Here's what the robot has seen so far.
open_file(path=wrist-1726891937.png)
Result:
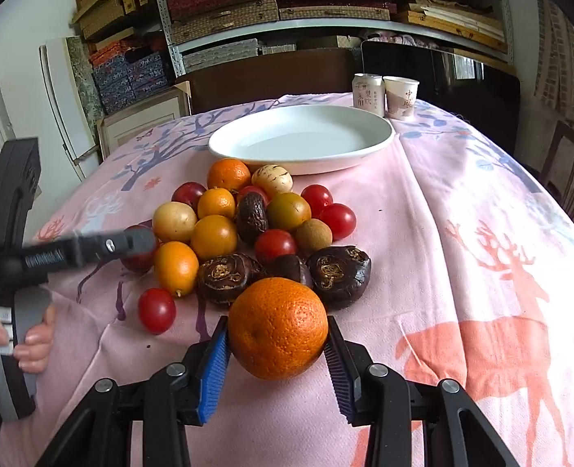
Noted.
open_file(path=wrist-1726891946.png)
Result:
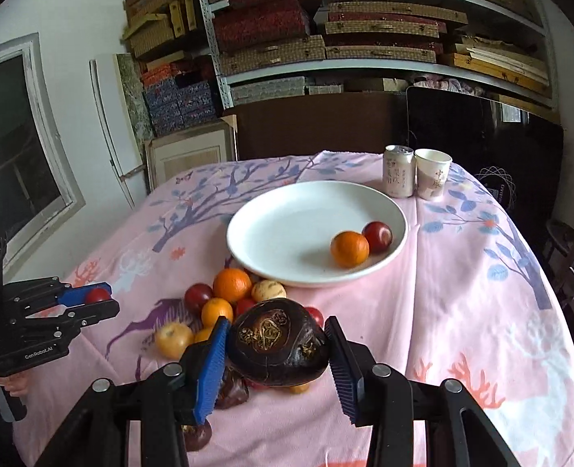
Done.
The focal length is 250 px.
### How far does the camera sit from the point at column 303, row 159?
Depth: 648 millimetres.

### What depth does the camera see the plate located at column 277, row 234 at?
Roughly 389 millimetres from the viewpoint.

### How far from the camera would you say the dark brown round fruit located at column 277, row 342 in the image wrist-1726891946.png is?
Roughly 99 millimetres.

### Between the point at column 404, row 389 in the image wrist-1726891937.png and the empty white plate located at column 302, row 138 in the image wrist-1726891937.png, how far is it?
Best guess: 365 millimetres.

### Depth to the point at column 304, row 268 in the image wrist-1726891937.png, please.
That's 139 millimetres.

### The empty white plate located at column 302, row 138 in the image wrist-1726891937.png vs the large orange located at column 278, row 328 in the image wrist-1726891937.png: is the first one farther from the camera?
yes

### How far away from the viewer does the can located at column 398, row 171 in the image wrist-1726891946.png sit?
Depth: 416 millimetres.

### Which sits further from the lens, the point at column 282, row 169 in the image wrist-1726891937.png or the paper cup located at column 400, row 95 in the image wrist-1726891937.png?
The paper cup located at column 400, row 95 in the image wrist-1726891937.png is farther.

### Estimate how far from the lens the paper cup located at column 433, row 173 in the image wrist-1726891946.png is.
Around 388 millimetres.

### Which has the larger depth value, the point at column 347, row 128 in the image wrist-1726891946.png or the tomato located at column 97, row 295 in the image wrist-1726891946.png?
The point at column 347, row 128 in the image wrist-1726891946.png.

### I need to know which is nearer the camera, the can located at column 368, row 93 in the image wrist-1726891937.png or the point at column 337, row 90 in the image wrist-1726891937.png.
The can located at column 368, row 93 in the image wrist-1726891937.png is nearer.

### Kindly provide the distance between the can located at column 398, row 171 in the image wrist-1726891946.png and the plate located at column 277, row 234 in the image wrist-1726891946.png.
It comes to 248 millimetres.

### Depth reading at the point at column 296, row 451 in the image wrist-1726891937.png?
Depth: 86 millimetres.

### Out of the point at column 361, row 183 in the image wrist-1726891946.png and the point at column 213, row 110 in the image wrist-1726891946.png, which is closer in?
The point at column 361, row 183 in the image wrist-1726891946.png is in front.

